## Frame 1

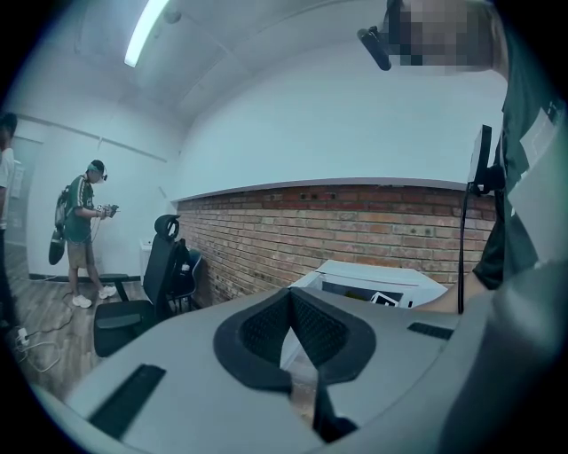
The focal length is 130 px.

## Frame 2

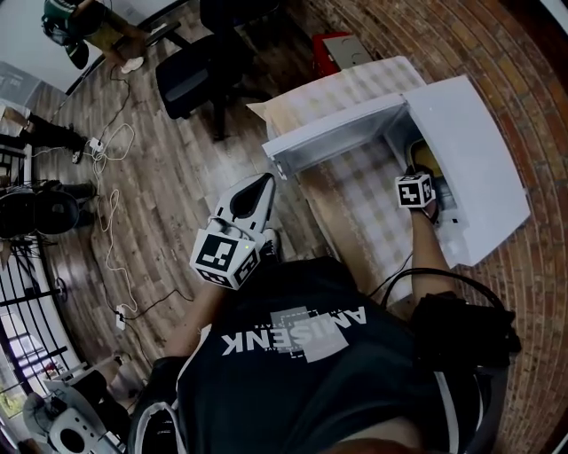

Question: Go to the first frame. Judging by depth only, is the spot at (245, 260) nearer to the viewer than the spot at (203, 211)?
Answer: yes

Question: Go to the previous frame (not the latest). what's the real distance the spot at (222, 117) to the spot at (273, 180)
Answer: 139.7 cm

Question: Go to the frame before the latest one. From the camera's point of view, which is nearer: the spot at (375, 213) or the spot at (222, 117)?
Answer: the spot at (375, 213)

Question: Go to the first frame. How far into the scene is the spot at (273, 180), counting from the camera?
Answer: 80.9 cm

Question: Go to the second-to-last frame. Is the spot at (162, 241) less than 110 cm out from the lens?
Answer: yes

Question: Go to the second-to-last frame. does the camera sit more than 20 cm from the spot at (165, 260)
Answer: yes

